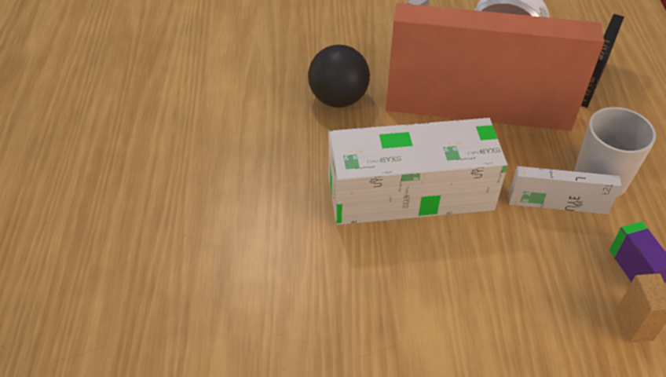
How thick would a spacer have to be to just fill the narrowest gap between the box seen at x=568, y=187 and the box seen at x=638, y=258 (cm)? 3.7
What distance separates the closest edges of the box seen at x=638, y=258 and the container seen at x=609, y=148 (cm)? 5.4
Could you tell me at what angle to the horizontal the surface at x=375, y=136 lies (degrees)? 0
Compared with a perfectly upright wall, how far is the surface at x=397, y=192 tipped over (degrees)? 0
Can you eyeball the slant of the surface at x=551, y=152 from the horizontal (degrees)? 0
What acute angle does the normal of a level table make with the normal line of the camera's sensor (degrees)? 41
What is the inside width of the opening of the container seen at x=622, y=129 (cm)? 5.6
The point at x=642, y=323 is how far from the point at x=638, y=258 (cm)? 6.7
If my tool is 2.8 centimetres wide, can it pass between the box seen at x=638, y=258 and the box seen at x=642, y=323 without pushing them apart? No
